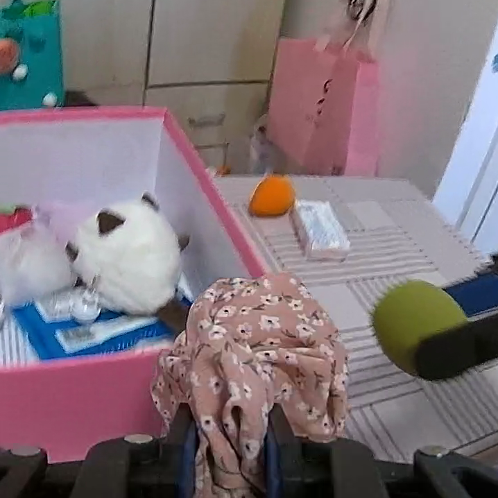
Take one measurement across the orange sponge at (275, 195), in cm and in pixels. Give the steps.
Physical span: about 4.6 cm
Edge pixels: (252, 195), (295, 195)
Span in the image = 295 - 252 = 43 px
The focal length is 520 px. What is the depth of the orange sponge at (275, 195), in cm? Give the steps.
Depth = focal length * physical span / span in the image = 520 * 4.6 / 43 = 55.6 cm
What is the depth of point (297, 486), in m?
0.101
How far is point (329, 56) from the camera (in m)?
0.958
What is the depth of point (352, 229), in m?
0.564
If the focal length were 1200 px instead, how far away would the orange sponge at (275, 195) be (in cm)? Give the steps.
Depth = focal length * physical span / span in the image = 1200 * 4.6 / 43 = 128.4 cm
